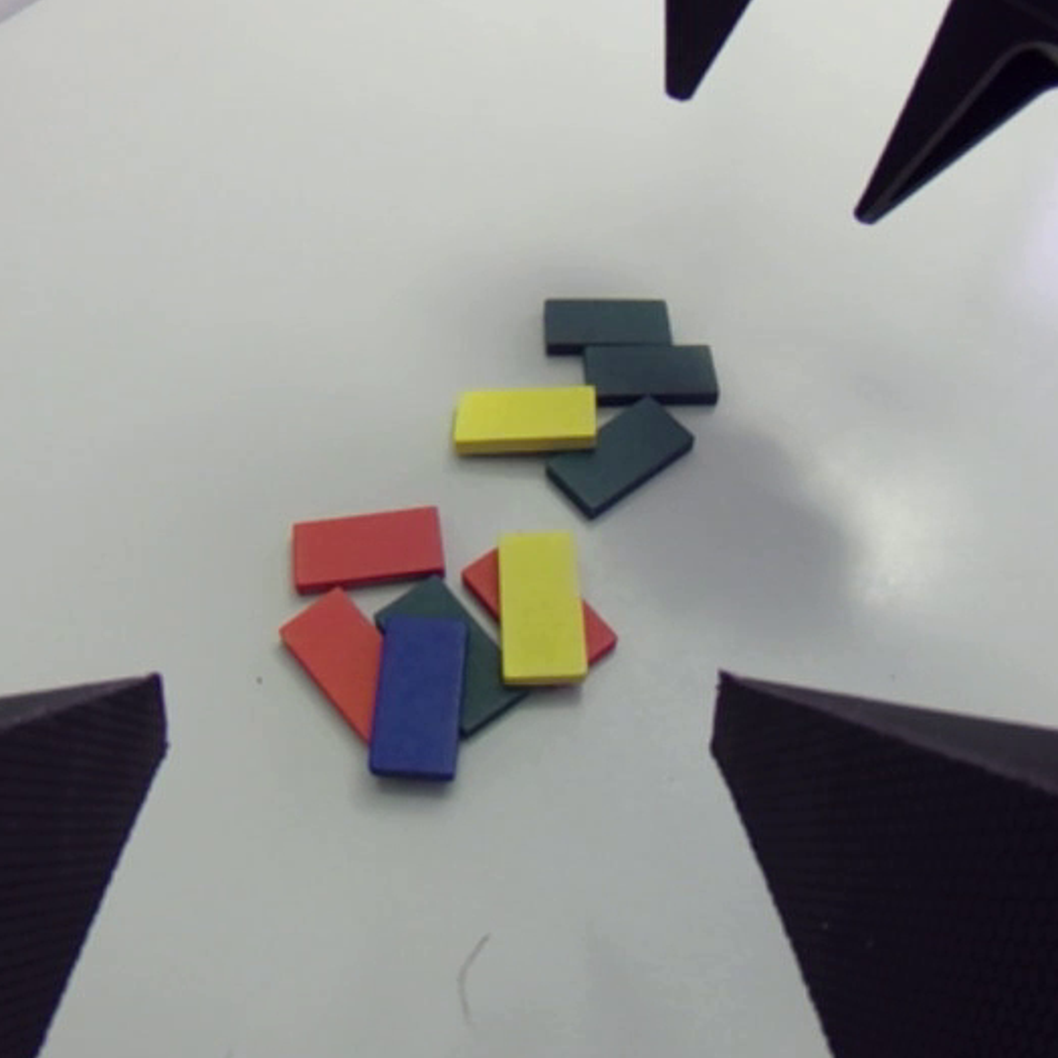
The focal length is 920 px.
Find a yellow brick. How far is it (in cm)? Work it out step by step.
Pixel: (513, 420)
Edge pixels: (454, 424), (593, 416)
Span in the image = sqrt((593 - 454)^2 + (424 - 416)^2) = 139 px
Actual span: about 4.2 cm
Depth = focal length * actual span / span in the image = 920 * 4.2 / 139 = 27.8 cm
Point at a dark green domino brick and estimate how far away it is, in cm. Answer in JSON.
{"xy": [647, 441], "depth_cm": 26.9}
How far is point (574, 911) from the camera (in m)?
0.198
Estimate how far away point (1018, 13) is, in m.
0.164
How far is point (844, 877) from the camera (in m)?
0.078
